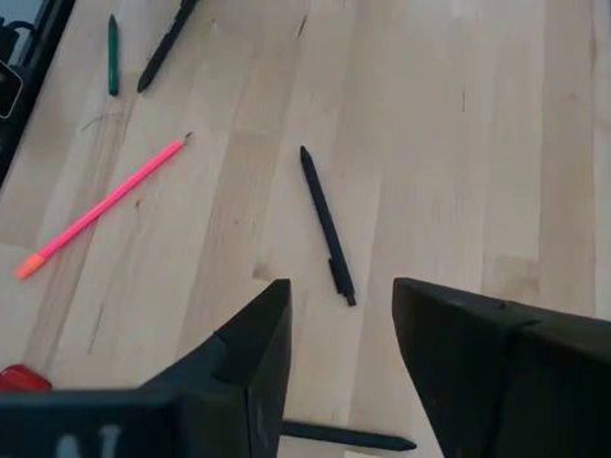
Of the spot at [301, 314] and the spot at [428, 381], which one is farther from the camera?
spot at [301, 314]
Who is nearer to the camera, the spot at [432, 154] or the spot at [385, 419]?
spot at [385, 419]
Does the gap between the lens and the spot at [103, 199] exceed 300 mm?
yes
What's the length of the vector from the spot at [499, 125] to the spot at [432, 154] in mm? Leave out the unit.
72
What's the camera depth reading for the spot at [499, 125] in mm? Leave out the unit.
380
